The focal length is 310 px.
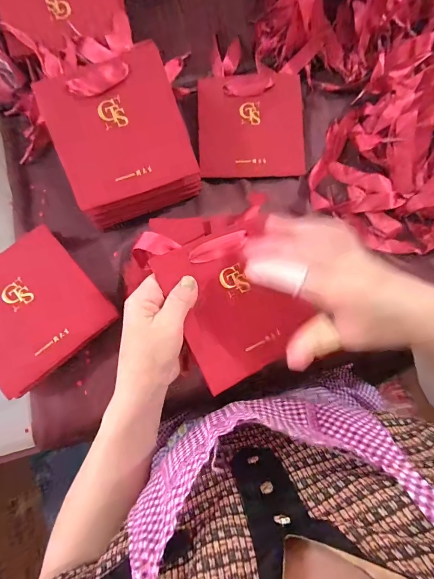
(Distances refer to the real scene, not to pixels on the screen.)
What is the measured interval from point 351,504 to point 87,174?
37.3 cm

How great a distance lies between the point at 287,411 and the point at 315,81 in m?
0.45

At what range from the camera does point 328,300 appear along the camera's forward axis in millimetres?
244

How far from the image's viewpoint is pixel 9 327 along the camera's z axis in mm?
338

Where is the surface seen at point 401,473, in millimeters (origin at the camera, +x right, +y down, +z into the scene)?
(123, 123, 208)

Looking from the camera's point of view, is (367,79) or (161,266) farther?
(367,79)

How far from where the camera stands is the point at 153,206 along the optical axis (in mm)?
373

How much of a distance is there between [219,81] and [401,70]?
25.6 centimetres

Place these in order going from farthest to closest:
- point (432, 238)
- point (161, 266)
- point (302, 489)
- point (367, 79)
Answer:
point (367, 79) > point (432, 238) > point (161, 266) > point (302, 489)

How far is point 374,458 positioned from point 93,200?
1.162 feet

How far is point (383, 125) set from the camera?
0.39m

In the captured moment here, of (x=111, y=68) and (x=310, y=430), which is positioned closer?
(x=310, y=430)

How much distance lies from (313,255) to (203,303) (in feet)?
0.36

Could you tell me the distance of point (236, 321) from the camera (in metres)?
0.31

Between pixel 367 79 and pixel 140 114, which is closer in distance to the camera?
pixel 140 114

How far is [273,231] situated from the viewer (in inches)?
10.91

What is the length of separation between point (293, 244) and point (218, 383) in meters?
0.14

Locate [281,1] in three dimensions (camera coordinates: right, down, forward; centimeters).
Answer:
(8.2, -36.5, 39.4)

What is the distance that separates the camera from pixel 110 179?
1.131 ft

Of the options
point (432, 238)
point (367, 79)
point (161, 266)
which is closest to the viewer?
point (161, 266)

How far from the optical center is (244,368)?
292 millimetres

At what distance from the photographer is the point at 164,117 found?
350mm

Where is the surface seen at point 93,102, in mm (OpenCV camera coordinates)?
(-132, -201, 332)
